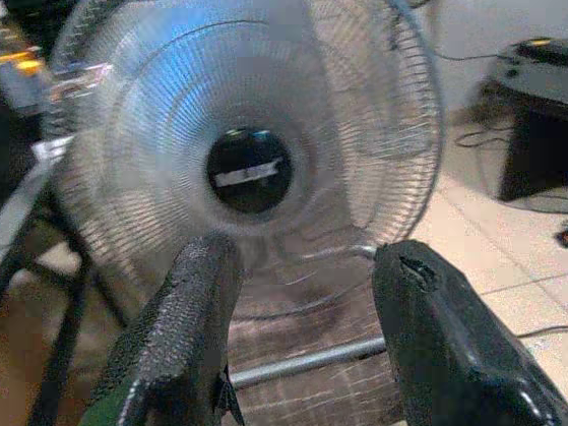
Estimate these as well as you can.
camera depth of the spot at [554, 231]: 121 centimetres.
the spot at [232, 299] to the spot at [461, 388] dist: 5 centimetres.
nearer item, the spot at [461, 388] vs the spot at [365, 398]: The spot at [461, 388].
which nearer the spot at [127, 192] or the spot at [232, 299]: The spot at [232, 299].
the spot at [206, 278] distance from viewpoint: 7 centimetres.
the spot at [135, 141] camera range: 41 centimetres.
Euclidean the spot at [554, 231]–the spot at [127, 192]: 122 centimetres.
